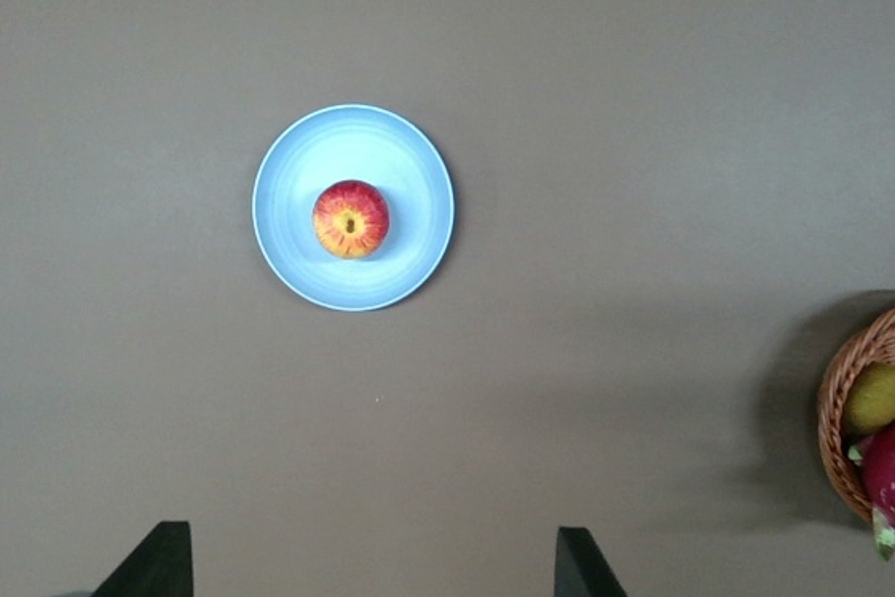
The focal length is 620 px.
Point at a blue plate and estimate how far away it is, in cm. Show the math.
Position in the image: (361, 142)
Opposite edges: (353, 106), (353, 310)
Size in the image = 310 - 106 = 204 px
True size ~ 19.7 cm
Depth = focal length * true size / size in the image = 620 * 19.7 / 204 = 59.9 cm
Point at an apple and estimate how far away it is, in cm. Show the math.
Position in the image: (350, 211)
Opposite edges: (350, 181), (350, 257)
Size in the image = 257 - 181 = 76 px
True size ~ 7.0 cm
Depth = focal length * true size / size in the image = 620 * 7.0 / 76 = 57.1 cm
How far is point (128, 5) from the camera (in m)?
0.612
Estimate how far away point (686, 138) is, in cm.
59.4
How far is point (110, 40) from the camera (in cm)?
61.8
